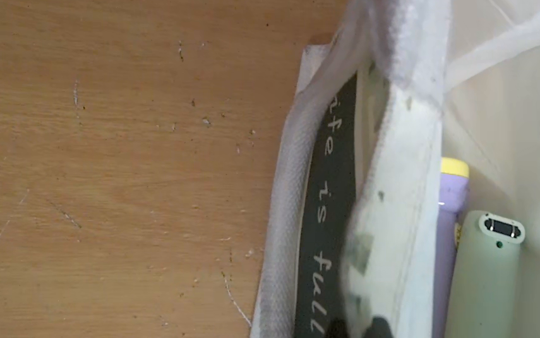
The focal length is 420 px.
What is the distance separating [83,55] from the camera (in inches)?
14.43

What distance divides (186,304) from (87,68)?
0.189 m

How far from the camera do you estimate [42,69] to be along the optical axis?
36.8 cm

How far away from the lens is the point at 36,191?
1.162 feet

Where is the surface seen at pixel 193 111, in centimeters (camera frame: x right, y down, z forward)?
(-5.7, -4.4, 34.9)

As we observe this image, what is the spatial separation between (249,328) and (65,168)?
0.579ft

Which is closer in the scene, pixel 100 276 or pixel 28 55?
pixel 100 276

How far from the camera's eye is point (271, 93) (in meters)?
0.345

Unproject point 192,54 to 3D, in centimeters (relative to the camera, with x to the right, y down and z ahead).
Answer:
(-6.1, -9.0, 35.7)

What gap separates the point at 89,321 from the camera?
1.106 ft

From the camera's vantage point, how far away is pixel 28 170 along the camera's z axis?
357 millimetres

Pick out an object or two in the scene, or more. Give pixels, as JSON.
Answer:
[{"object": "lilac flashlight", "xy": [448, 235]}, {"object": "green flashlight", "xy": [481, 307]}]

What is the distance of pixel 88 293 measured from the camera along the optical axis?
0.339 meters

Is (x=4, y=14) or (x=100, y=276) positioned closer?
(x=100, y=276)

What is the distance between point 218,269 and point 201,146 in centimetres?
8.6

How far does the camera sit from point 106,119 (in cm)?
35.6
